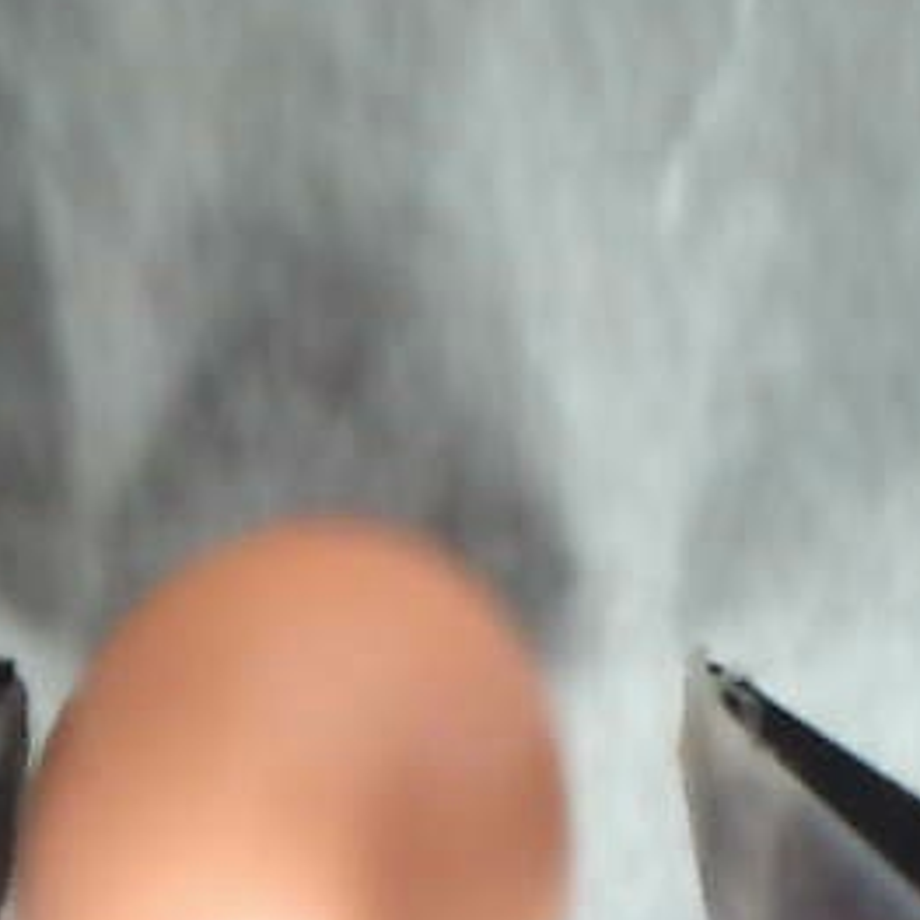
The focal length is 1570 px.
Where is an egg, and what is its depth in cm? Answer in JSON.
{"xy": [295, 876], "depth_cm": 9.2}
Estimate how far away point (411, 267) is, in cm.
13.0
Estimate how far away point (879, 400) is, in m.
0.135
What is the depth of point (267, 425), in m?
0.133
